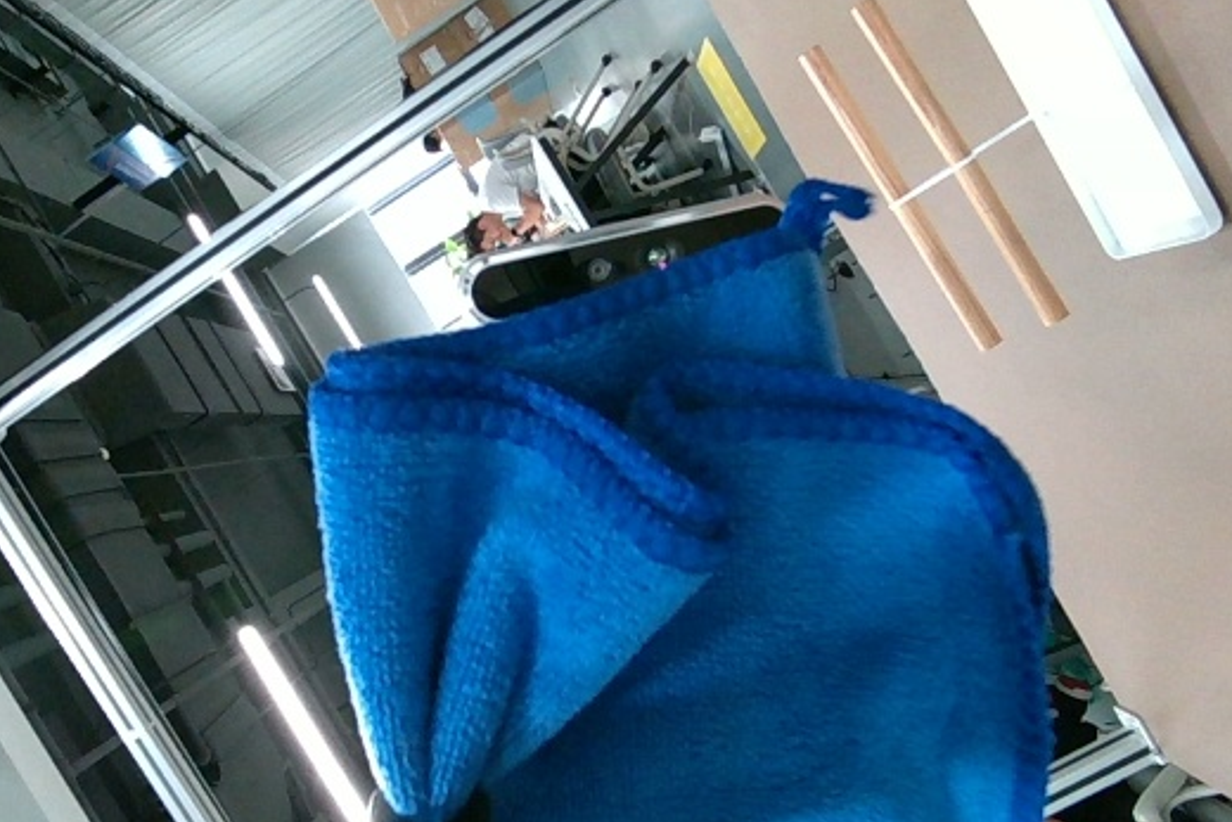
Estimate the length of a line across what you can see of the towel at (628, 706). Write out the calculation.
Physical size ≈ 11.0 cm
Edge pixels: (385, 794), (1049, 554)
Apparent size = √((1049 − 385)² + (794 − 554)²) = 706 px
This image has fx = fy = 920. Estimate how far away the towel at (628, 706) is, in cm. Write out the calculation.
Depth = focal length × physical size / apparent size = 920 × 11.0 / 706 = 14.3 cm
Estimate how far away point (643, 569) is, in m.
0.13
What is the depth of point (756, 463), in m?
0.14
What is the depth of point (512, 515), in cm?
13.8
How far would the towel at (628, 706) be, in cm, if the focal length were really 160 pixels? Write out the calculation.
Depth = focal length × physical size / apparent size = 160 × 11.0 / 706 = 2.5 cm
